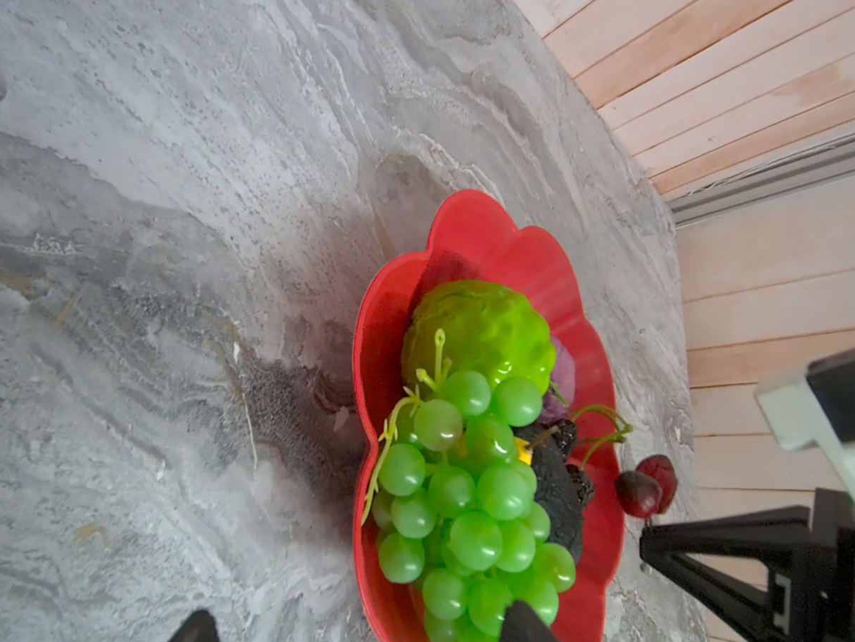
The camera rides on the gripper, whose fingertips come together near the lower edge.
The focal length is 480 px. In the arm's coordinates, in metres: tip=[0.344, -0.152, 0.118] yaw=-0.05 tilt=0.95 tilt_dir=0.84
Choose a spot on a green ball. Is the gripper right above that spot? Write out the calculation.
Green ball: at (403, 460)
Spot straight below the gripper: (158, 565)
Gap right in the image: about 0.065 m
Gap up in the image: about 0.034 m
Image right, in the arm's axes = (cos(yaw), sin(yaw)) = (cos(-0.05), sin(-0.05)) = (0.999, -0.050)
Image up, in the arm's axes = (-sin(yaw), cos(yaw)) = (0.050, 0.999)
Move = gap right * image right + gap up * image up = 0.065 * (0.999, -0.050) + 0.034 * (0.050, 0.999) = (0.067, 0.031) m
New position = tip + move = (0.344, -0.152) + (0.067, 0.031) = (0.411, -0.121) m
Distance to move = sqrt(0.067^2 + 0.031^2) = 0.074 m
Lined up (within 0.02 m)? 0.074 >= 0.02, so no
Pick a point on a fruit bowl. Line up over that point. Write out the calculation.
Fruit bowl: at (478, 247)
Spot straight below the gripper: (158, 565)
Gap right in the image: about 0.149 m
Gap up in the image: about 0.145 m
Image right, in the arm's axes = (cos(yaw), sin(yaw)) = (cos(-0.05), sin(-0.05)) = (0.999, -0.050)
Image up, in the arm's axes = (-sin(yaw), cos(yaw)) = (0.050, 0.999)
Move = gap right * image right + gap up * image up = 0.149 * (0.999, -0.050) + 0.145 * (0.050, 0.999) = (0.156, 0.137) m
New position = tip + move = (0.344, -0.152) + (0.156, 0.137) = (0.500, -0.015) m
Distance to move = sqrt(0.156^2 + 0.137^2) = 0.208 m
Lined up already (within 0.02 m)? 0.208 >= 0.02, so no
